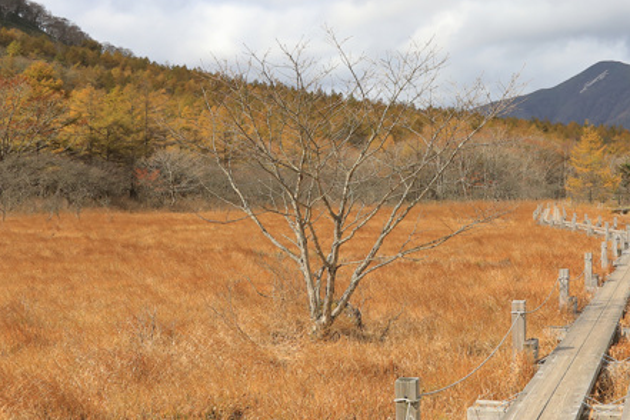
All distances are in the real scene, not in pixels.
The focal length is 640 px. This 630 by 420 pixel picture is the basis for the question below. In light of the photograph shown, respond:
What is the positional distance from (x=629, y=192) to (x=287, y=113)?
56.8m

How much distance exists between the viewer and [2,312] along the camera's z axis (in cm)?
1295

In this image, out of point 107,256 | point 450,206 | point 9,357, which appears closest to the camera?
point 9,357

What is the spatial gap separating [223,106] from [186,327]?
3.66 meters

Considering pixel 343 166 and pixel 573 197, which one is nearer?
pixel 343 166

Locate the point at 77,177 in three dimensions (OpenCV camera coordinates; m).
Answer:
(-14.92, -2.33, 44.53)

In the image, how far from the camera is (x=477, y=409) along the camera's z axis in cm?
609

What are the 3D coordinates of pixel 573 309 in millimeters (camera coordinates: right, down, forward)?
(4596, 1749, 10925)

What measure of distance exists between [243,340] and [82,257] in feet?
40.4

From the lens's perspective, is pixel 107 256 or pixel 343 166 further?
pixel 107 256

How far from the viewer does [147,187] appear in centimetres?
5072

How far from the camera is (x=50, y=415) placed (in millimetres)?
7450

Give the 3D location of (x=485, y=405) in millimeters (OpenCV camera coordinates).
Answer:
(1654, 1844, 6123)

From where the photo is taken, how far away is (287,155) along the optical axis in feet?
36.7

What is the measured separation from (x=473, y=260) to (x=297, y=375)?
11.5 m

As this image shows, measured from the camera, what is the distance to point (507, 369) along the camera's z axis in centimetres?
763

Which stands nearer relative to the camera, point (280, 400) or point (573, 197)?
point (280, 400)

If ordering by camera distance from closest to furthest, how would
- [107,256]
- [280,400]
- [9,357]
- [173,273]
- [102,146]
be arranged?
[280,400] < [9,357] < [173,273] < [107,256] < [102,146]

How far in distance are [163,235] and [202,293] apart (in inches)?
575

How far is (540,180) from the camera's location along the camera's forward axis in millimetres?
64120

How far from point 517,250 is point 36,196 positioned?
3023cm

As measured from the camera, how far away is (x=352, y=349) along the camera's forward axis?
9.12m

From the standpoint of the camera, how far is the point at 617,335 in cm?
958
